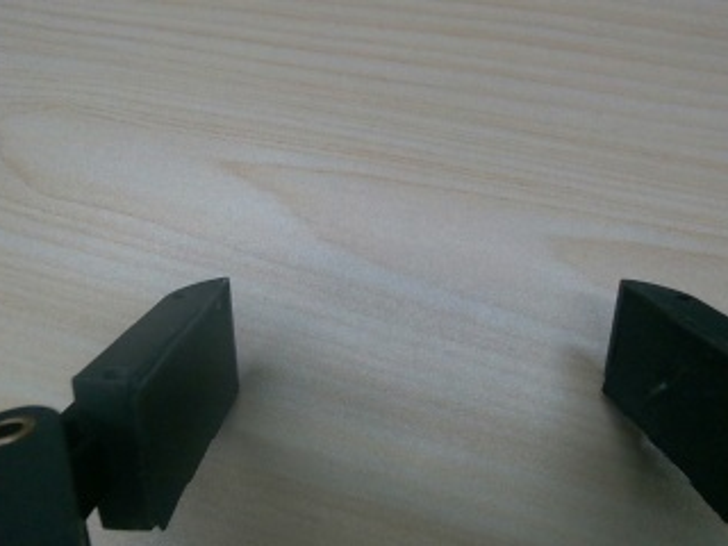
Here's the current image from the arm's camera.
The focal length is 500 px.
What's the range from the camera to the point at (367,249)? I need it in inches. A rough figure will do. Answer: 5
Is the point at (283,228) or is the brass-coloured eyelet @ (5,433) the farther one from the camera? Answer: point at (283,228)
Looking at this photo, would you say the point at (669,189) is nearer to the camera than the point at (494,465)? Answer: no
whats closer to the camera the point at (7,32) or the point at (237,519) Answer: point at (237,519)
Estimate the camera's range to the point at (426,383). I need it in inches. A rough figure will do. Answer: 4
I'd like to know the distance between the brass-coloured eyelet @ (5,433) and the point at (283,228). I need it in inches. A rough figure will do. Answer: 3
